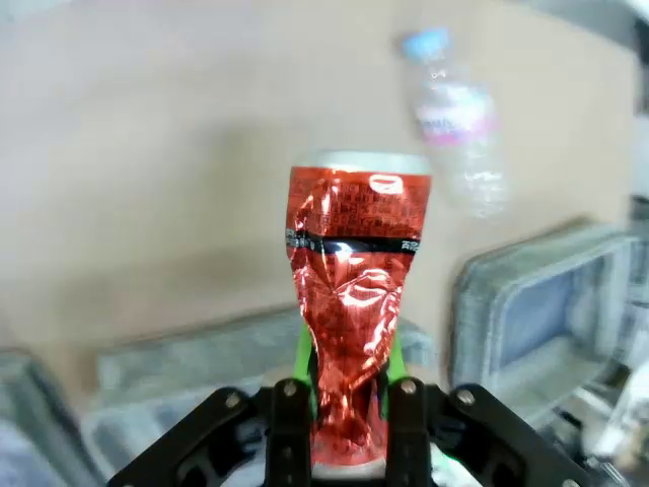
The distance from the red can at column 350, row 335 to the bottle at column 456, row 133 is 0.218 m.
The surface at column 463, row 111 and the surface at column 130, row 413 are 0.331 m apart.
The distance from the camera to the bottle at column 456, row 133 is 0.271 m.
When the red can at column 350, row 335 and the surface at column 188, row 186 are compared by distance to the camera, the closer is the red can at column 350, row 335.
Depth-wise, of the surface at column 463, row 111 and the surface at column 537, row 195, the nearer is the surface at column 463, row 111.
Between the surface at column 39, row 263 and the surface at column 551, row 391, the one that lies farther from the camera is the surface at column 551, row 391.
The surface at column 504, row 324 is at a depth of 0.424 m.
